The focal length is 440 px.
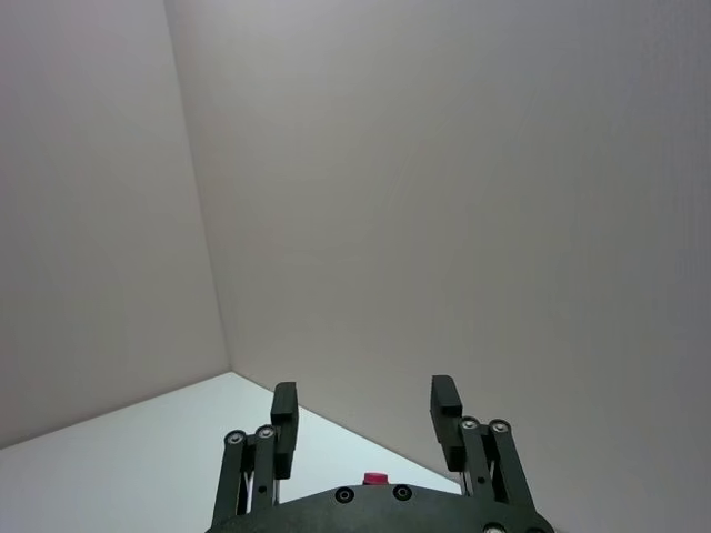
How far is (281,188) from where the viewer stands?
60.5cm

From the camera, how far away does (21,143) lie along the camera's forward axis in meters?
0.62

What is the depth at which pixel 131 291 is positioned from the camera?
73.0 centimetres

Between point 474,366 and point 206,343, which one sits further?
point 206,343

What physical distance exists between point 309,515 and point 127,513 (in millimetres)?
506

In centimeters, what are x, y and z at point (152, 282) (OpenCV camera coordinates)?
(-34.4, 2.7, 74.9)

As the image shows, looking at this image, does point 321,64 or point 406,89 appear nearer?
point 406,89

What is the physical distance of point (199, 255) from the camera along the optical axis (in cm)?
79.7

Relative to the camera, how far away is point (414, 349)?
48.2cm

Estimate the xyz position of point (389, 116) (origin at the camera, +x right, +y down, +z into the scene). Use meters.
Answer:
(0.036, -0.151, 0.436)

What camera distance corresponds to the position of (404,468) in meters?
0.50

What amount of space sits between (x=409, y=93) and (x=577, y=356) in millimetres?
275

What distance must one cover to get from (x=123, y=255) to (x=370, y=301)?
0.45 m

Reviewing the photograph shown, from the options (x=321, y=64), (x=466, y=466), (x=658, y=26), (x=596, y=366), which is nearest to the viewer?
(x=466, y=466)

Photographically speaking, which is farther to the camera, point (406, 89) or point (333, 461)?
point (333, 461)

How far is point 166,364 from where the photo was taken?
2.544 ft

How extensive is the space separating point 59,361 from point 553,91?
75.2cm

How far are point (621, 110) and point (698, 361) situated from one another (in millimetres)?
170

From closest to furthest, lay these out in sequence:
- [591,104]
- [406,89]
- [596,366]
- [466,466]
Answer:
[466,466] < [591,104] < [596,366] < [406,89]

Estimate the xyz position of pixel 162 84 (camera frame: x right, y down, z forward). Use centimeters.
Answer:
(-32.2, -30.8, 73.5)

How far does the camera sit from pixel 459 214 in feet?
1.31

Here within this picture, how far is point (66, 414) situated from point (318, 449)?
17.10 inches

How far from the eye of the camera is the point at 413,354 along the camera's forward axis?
0.48 meters
